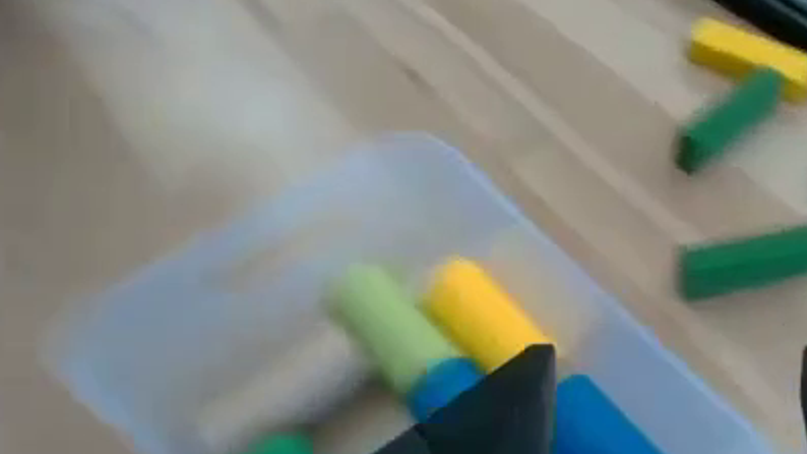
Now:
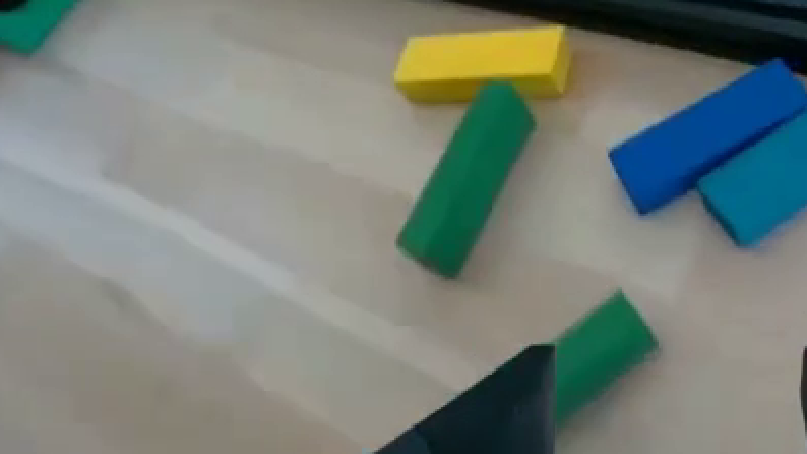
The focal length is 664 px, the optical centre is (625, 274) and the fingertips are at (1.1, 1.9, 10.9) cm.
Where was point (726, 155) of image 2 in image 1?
out of view
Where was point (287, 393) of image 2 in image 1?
[544, 197]
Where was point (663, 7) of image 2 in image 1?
out of view
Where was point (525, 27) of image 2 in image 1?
[779, 48]
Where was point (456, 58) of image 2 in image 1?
[739, 43]
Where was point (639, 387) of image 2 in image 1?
out of view
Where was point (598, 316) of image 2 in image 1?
out of view
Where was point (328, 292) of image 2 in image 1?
[590, 145]
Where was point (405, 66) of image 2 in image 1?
[697, 32]
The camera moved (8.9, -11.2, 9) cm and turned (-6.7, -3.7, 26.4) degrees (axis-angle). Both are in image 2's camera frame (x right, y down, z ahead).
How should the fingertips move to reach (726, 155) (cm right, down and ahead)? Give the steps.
Same point in image 1: out of view, so can't triangulate
Depth by eye ≈ 23.9 cm
Right of the camera = (x - centre x) × depth / focal length = (726 - 625) × 23.9 / 664 = 3.6 cm
Down from the camera = (y - centre y) × depth / focal length = (155 - 274) × 23.9 / 664 = -4.3 cm
From the fingertips = (right, down, depth) - fingertips = (3.6, -4.3, 23.9) - (1.1, 1.9, 10.9) = (2.5, -6.2, 13.0) cm
Would closing now pinch that exact spot? no
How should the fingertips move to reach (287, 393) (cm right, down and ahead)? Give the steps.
Same point in image 1: (544, 197)
Lens distortion: small
Without the rotation = (544, 197) rotated by (6.7, 3.7, -26.4) degrees = (541, 156)
Parallax in x = 541 - 287 = 254 px
Pixels from centre = 541 - 625 = -84 px
Depth = (focal length × move right - pixels from centre × move ahead) / parallax = (664 × 8.9 - (-84) × 9) / 254 = (5909.6 - (-756)) / 254 = 6665.6 / 254 = 26.2 cm
Right of the camera = (x - centre x) × depth / focal length = (287 - 625) × 26.2 / 664 = -13.3 cm
Down from the camera = (y - centre y) × depth / focal length = (393 - 274) × 26.2 / 664 = 4.7 cm
From the fingertips = (right, down, depth) - fingertips = (-13.3, 4.7, 26.2) - (1.1, 1.9, 10.9) = (-14.4, 2.8, 15.3) cm
Would closing now pinch that exact spot? no
